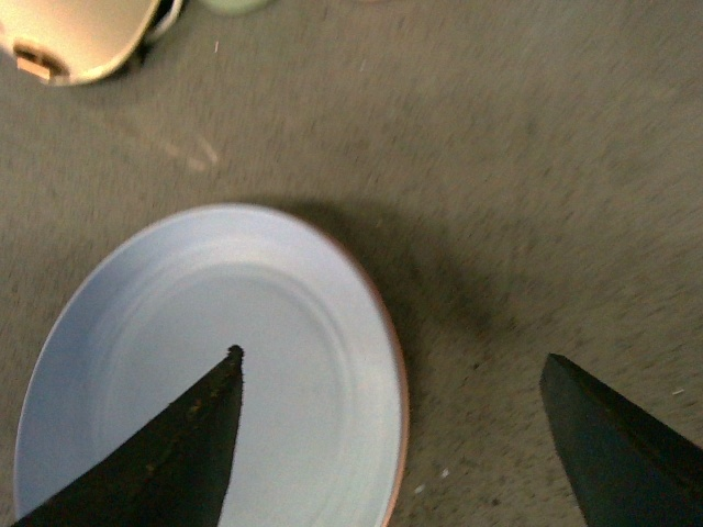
How far back from the lens is pixel (x=126, y=38)?
[A] 0.368 m
[B] 0.172 m
Answer:
A
Estimate the distance from the camera to pixel (x=335, y=29).
[A] 0.159 m
[B] 0.076 m
[C] 0.332 m
Answer:
C
Give an estimate of the distance between pixel (x=82, y=115) and pixel (x=126, y=38).
[A] 0.384 m
[B] 0.081 m
[C] 0.176 m
[D] 0.037 m
Answer:
B
Of pixel (x=264, y=325) and pixel (x=390, y=334), which sits deeper in the scene?
[A] pixel (x=264, y=325)
[B] pixel (x=390, y=334)
Answer:
A
Pixel (x=390, y=334) from pixel (x=25, y=451), distance?
[A] 0.434 m
[B] 0.215 m
[C] 0.107 m
Answer:
B
Calculate the distance from pixel (x=335, y=29) to pixel (x=424, y=146).
[A] 0.059 m
[B] 0.133 m
[C] 0.088 m
[D] 0.039 m
Answer:
B
At what distance from the camera does pixel (x=25, y=451) appear?
[A] 1.042 m
[B] 2.169 m
[C] 0.241 m
[D] 0.501 m
Answer:
C
